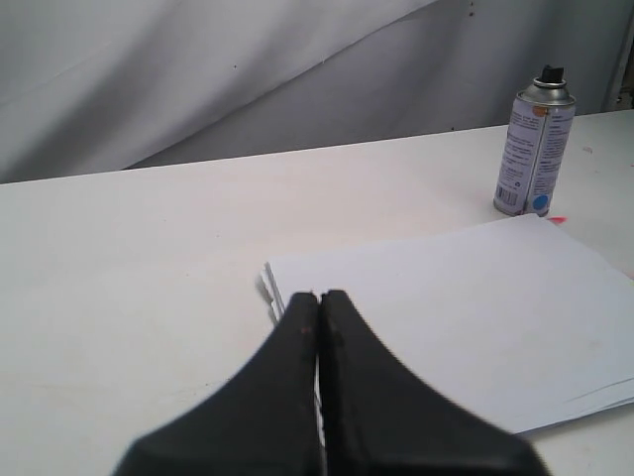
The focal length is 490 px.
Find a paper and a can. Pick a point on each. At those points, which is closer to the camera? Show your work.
Paper: pixel (466, 308), depth ≈ 42.0 cm
Can: pixel (535, 146), depth ≈ 52.6 cm
Depths: 42.0 < 52.6
Closer: paper
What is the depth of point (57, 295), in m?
0.44
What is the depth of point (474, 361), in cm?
36.9
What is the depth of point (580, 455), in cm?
30.7
